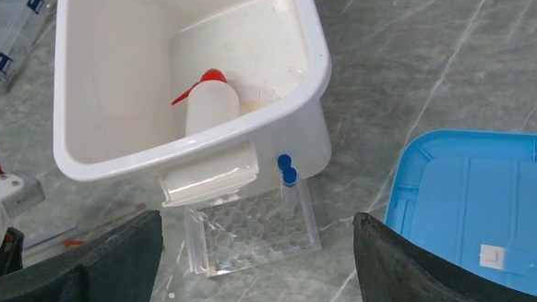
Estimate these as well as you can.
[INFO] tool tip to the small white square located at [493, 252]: 11.3 in
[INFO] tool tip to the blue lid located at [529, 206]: 12.3 in
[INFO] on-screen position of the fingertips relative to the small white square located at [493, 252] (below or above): above
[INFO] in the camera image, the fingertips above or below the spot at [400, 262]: above
